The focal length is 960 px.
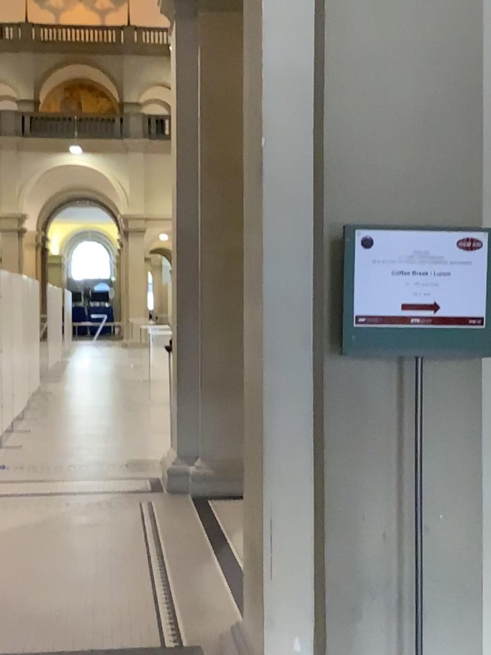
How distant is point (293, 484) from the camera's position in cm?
334

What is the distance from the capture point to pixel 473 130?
3366 millimetres

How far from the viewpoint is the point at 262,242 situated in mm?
3361

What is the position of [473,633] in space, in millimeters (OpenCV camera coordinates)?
(793, 1066, 3420)

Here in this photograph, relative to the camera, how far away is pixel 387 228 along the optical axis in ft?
10.5

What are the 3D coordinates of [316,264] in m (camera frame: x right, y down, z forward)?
(0.24, -0.21, 3.26)

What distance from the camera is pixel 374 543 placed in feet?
10.7

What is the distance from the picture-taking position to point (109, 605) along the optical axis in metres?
4.68

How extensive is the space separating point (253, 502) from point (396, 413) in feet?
2.04

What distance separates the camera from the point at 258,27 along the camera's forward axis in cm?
338

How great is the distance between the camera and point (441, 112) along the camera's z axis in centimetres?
328

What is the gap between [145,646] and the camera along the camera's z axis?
14.2 ft

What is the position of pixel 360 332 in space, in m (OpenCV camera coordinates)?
(0.36, 0.01, 3.00)
